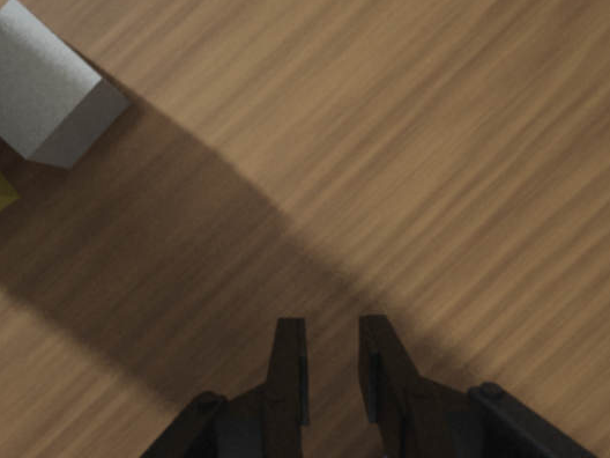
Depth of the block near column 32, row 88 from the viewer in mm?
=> 138mm
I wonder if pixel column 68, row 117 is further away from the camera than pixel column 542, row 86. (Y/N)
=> N
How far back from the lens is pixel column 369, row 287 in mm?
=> 186mm
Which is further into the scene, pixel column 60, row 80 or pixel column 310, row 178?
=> Pixel column 310, row 178
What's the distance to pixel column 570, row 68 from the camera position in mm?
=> 191mm
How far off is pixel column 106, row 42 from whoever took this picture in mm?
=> 171mm
